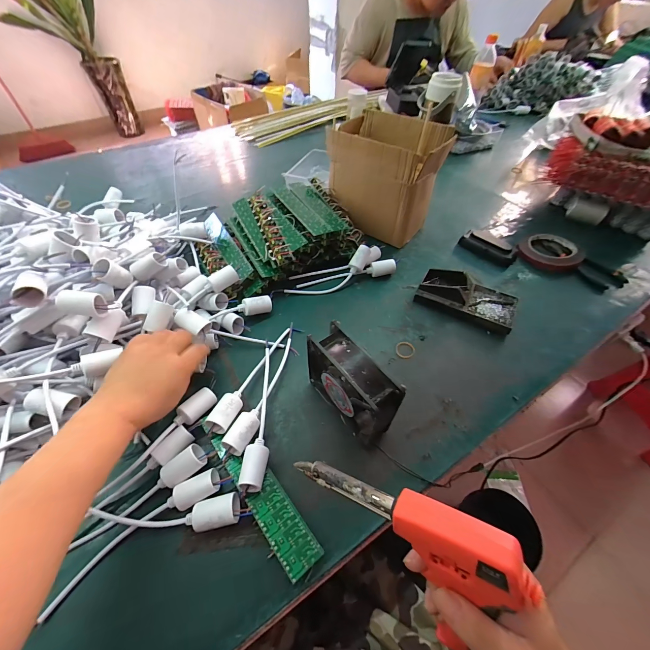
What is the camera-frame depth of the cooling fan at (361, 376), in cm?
36.4
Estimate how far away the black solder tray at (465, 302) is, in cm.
50.7
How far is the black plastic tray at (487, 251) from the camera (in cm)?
59.6
